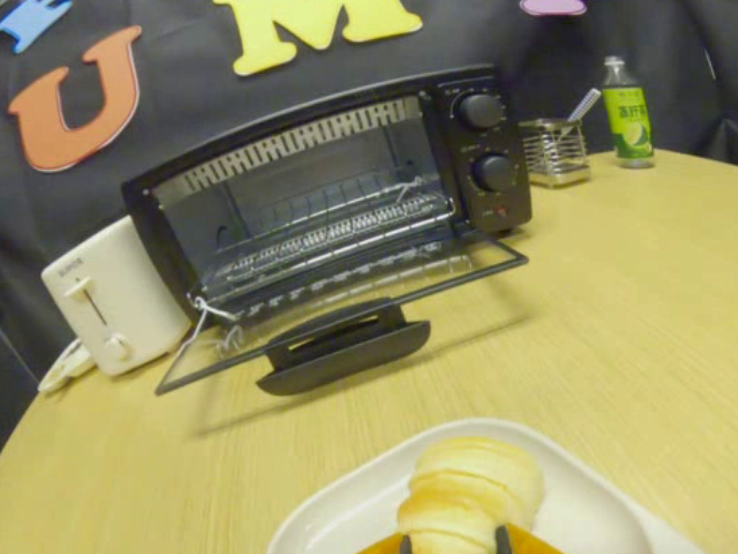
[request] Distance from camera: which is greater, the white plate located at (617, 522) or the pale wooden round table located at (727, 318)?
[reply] The pale wooden round table
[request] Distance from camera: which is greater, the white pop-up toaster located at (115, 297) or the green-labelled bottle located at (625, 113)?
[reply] The green-labelled bottle
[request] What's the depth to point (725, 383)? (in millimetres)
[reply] 147mm
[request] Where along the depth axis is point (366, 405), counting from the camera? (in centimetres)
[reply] 23.4cm
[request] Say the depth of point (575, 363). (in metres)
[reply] 0.204m
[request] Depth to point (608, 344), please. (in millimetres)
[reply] 209mm
